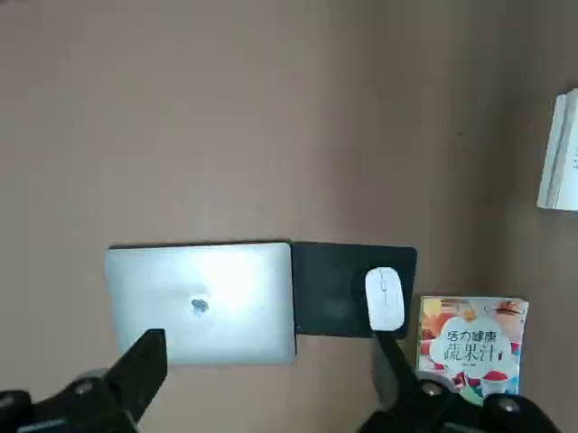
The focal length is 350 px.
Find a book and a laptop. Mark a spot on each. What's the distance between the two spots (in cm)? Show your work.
Book: pixel (471, 347), depth ≈ 58.9 cm
Laptop: pixel (200, 303), depth ≈ 57.9 cm
Gap across the image ≈ 46.4 cm
Depth gap = 58.9 − 57.9 = 1.0 cm
Distance = √(gap across the image² + depth gap²) = √(46.4² + 1.0²) = 46.4 cm
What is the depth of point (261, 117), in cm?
53.9
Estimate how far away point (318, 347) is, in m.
0.606
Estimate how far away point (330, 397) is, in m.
0.623
